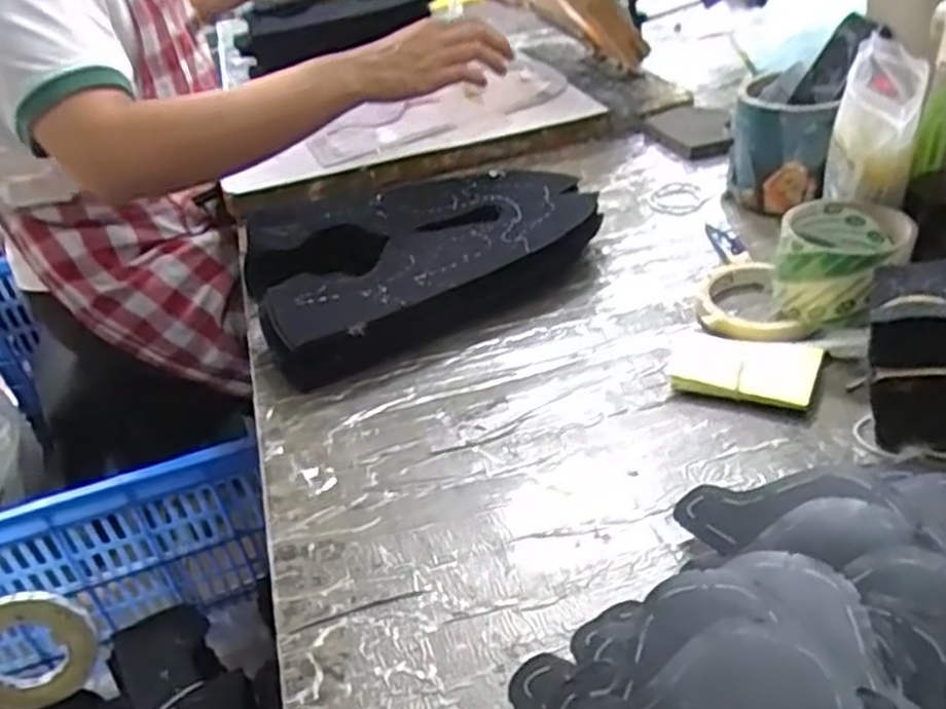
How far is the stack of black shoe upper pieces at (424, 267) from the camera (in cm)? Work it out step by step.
Opposite edges: (260, 312), (598, 194)
Real size ≈ 32.1 cm
Apparent size = √((598 - 260)² + (312 - 194)²) = 358 px
Focal length ≈ 800 px
Distance from the camera = focal length × real size / apparent size = 800 × 32.1 / 358 = 71.7 cm
